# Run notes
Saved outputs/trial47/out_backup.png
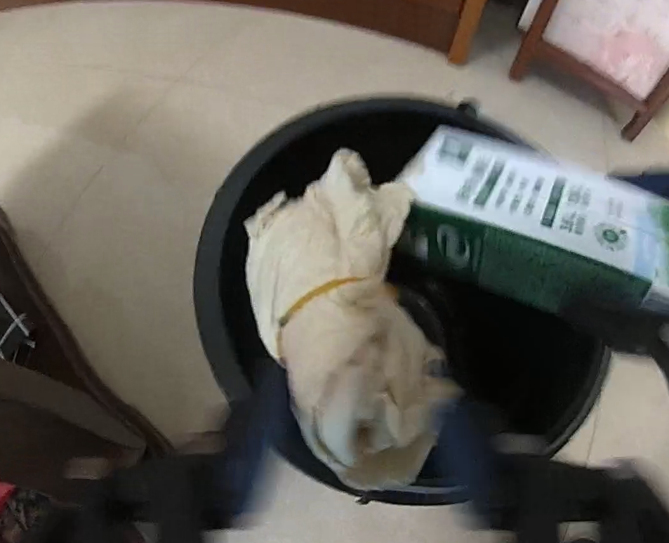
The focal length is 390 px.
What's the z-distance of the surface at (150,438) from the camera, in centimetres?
28.1 cm
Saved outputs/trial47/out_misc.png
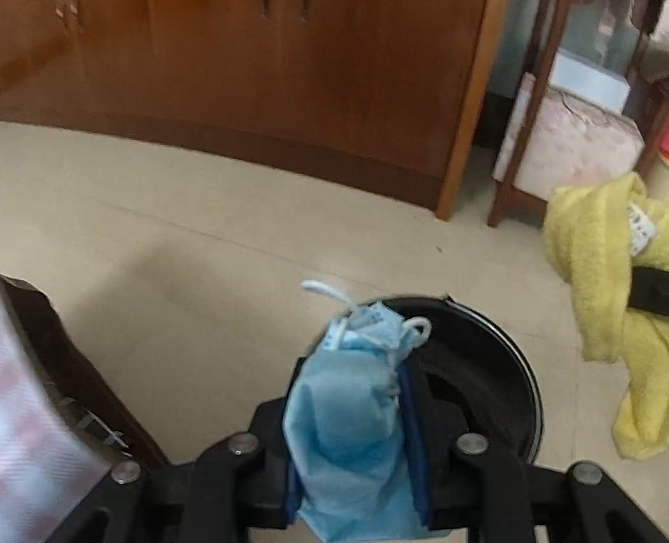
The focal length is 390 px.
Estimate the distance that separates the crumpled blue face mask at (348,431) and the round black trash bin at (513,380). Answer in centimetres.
35.6 cm
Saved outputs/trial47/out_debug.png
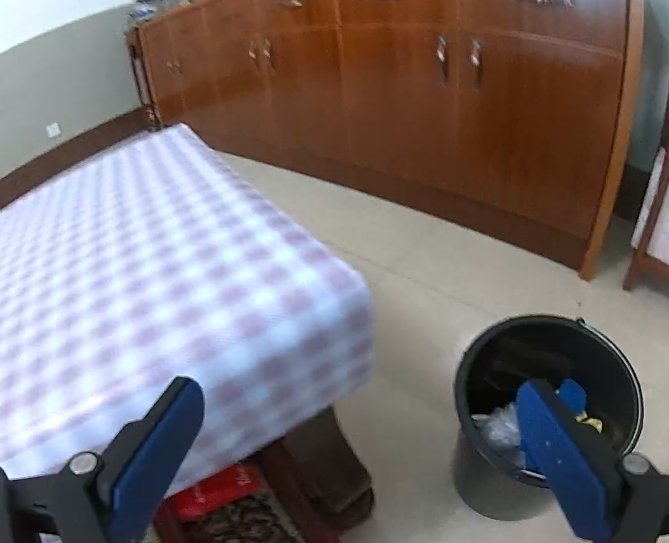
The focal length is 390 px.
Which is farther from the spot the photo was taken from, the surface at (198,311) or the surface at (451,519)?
the surface at (451,519)
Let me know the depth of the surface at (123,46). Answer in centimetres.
205.7 cm
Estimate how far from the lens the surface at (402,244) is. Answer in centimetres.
103.2 cm
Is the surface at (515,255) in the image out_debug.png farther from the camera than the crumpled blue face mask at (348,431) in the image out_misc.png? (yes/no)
yes
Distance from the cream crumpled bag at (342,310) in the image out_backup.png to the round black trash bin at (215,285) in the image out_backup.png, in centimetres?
10.0 cm
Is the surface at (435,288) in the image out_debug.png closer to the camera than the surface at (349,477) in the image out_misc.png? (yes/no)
no
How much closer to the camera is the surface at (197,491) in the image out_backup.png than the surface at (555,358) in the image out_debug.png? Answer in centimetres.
41.2 cm
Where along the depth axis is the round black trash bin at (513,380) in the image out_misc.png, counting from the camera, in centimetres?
37.2 cm
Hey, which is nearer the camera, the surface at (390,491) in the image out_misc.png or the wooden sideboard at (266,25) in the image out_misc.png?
the surface at (390,491) in the image out_misc.png
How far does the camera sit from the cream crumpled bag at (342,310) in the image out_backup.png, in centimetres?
10.8 cm
